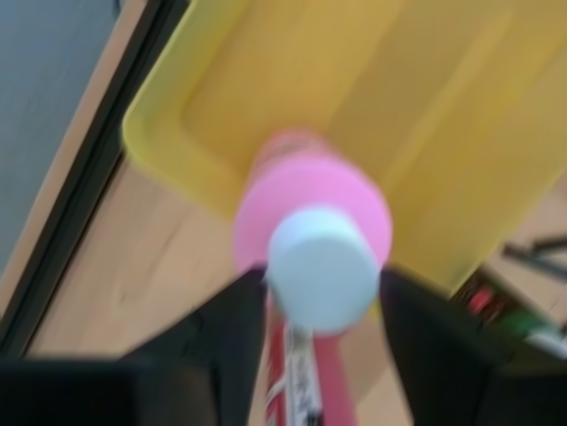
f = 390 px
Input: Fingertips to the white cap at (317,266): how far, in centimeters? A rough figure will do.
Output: 2
